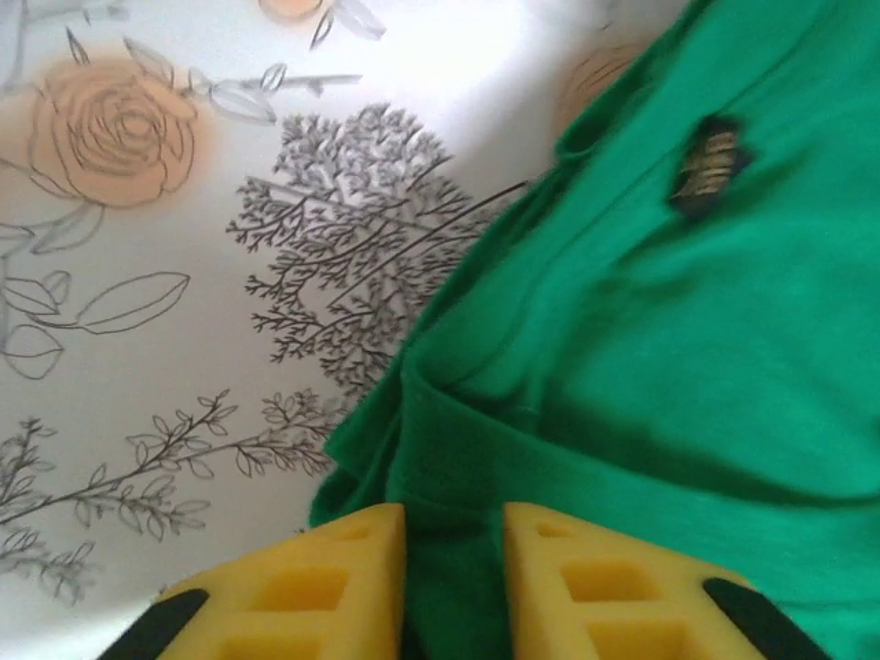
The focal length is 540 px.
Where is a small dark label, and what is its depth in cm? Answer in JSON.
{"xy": [717, 158], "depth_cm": 10.5}
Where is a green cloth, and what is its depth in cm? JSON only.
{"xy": [642, 371], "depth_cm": 11.1}
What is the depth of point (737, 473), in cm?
11.6
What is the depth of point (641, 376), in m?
0.111
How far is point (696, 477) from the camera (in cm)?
11.5
